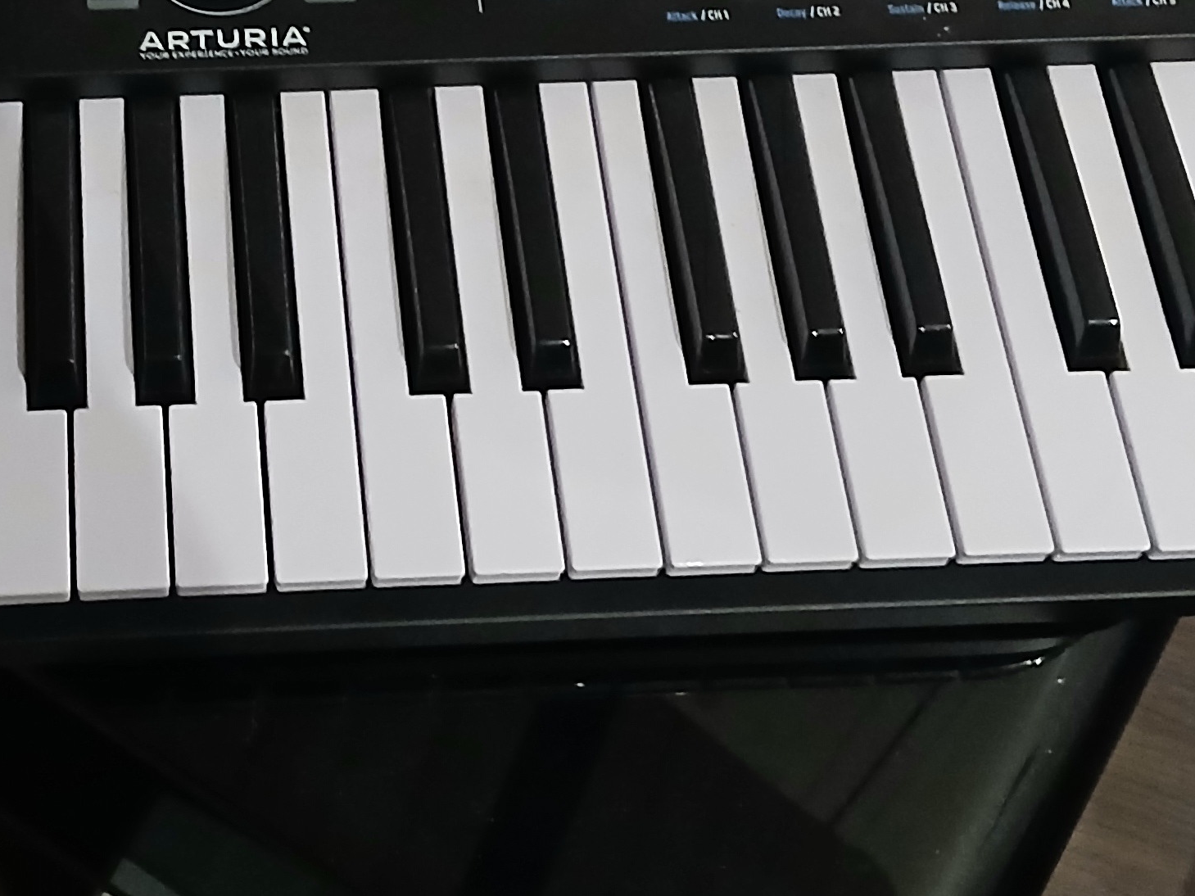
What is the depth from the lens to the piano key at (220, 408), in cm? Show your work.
Edge pixels: (195, 96), (223, 591)
Real span parallel to the image plane ≈ 12.5 cm
Span in pixels = √((223 − 195)² + (591 − 96)²) = 496 px
Focal length ≈ 2510 px
Depth = focal length × real span / span in pixels = 2510 × 12.5 / 496 = 63.3 cm
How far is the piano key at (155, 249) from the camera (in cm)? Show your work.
Edge pixels: (151, 92), (165, 405)
Real span parallel to the image plane ≈ 7.9 cm
Span in pixels = √((165 − 151)² + (405 − 92)²) = 313 px
Depth = focal length × real span / span in pixels = 2510 × 7.9 / 313 = 63.4 cm
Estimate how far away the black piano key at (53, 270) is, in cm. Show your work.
Edge pixels: (47, 92), (53, 409)
Real span parallel to the image plane ≈ 8.0 cm
Span in pixels = √((53 − 47)² + (409 − 92)²) = 317 px
Depth = focal length × real span / span in pixels = 2510 × 8.0 / 317 = 63.3 cm
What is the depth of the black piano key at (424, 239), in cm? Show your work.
Edge pixels: (406, 83), (440, 393)
Real span parallel to the image plane ≈ 7.9 cm
Span in pixels = √((440 − 406)² + (393 − 83)²) = 312 px
Depth = focal length × real span / span in pixels = 2510 × 7.9 / 312 = 63.6 cm
